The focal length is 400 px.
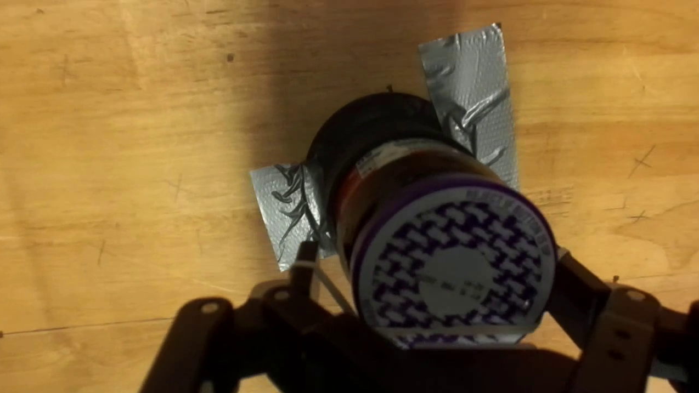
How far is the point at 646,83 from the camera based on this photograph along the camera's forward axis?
23.9cm

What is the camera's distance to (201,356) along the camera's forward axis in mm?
90

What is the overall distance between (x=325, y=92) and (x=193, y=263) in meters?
0.14

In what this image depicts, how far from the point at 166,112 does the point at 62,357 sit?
18.9 centimetres

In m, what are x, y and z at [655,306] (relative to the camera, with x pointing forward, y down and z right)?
(0.111, 0.030, 0.085)

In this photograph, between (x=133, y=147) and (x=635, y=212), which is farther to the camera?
(x=635, y=212)

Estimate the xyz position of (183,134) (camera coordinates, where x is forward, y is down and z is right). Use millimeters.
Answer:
(236, -36, -97)

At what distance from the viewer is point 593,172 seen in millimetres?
256

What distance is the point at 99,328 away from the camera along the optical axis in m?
0.27

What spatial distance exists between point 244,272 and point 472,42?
0.20m

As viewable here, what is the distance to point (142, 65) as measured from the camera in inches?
8.76

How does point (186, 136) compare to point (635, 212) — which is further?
point (635, 212)

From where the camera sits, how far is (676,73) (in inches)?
9.39

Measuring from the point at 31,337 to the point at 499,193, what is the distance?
1.027ft

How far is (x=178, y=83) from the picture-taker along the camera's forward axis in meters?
0.23

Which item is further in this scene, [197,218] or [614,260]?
[614,260]

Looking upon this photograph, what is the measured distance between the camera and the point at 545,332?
0.965 feet
